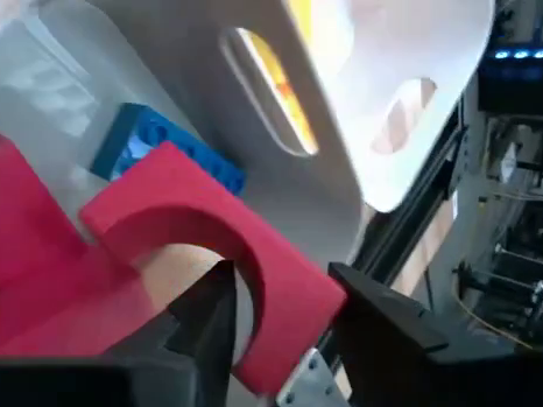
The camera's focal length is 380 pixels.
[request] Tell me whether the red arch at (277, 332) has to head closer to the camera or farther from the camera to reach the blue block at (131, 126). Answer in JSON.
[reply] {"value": "farther"}
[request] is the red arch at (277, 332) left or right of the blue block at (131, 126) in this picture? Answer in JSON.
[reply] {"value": "right"}
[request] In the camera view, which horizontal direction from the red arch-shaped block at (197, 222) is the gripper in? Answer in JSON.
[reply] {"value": "right"}
